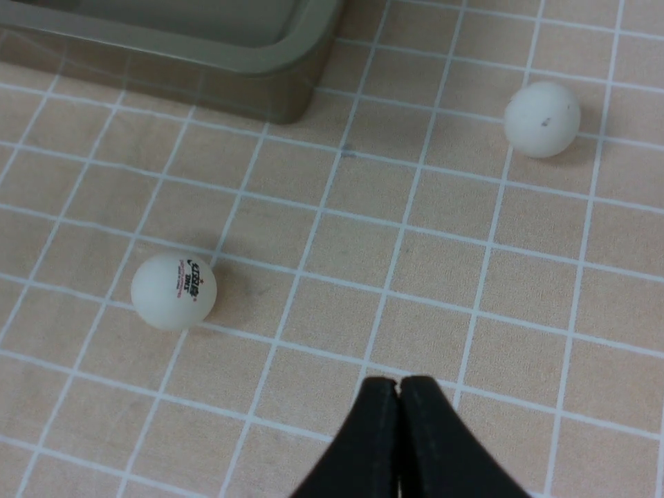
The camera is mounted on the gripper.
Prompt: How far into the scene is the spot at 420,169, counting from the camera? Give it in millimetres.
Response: 353 mm

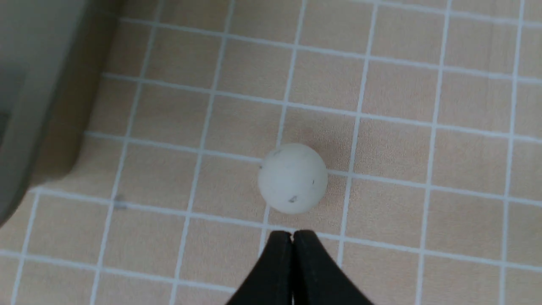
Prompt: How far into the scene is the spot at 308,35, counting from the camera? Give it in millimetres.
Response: 254 mm

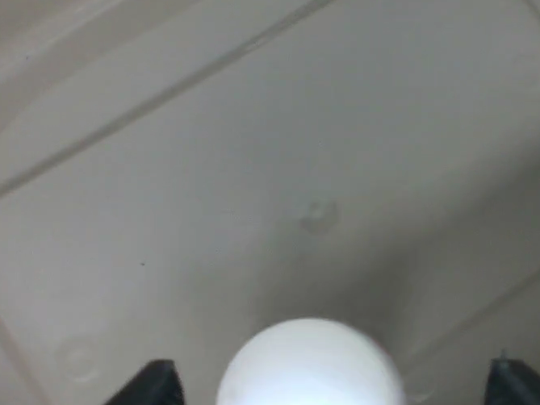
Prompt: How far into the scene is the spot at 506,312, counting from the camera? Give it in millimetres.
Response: 195 mm

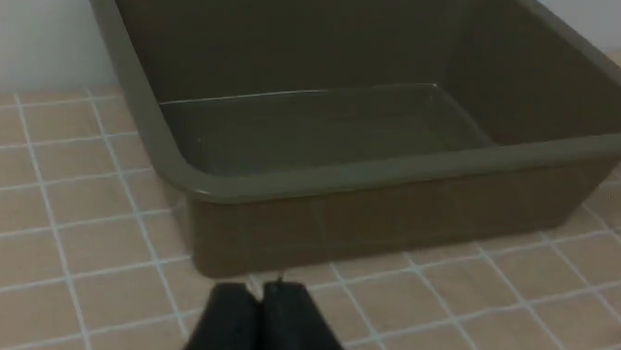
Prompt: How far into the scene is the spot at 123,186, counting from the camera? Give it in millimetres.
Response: 494 mm

